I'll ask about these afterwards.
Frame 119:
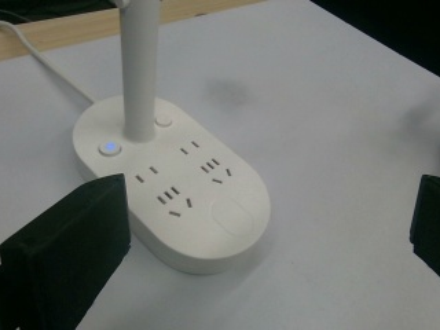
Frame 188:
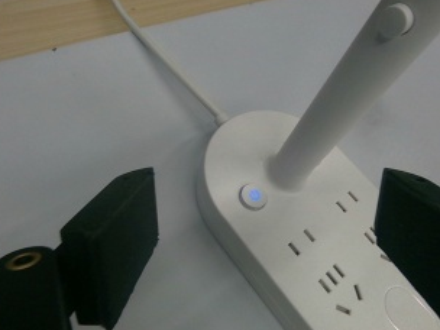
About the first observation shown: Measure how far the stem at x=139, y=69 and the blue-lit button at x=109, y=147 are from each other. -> Looks like 0.069 metres.
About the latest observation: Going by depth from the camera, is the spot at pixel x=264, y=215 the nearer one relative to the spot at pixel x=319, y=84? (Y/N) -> Y
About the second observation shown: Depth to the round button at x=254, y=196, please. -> 0.176 metres, roughly.
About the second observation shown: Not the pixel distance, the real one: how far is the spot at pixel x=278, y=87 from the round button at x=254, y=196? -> Estimated: 0.132 metres.
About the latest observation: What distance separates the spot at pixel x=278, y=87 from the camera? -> Its depth is about 0.272 metres.
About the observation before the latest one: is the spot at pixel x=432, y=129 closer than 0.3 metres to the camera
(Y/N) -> N
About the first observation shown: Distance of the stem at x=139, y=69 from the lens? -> Depth: 0.193 metres.
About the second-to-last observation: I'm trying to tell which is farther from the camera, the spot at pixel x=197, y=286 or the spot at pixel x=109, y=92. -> The more distant is the spot at pixel x=109, y=92.
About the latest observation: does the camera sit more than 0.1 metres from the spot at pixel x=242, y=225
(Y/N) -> Y
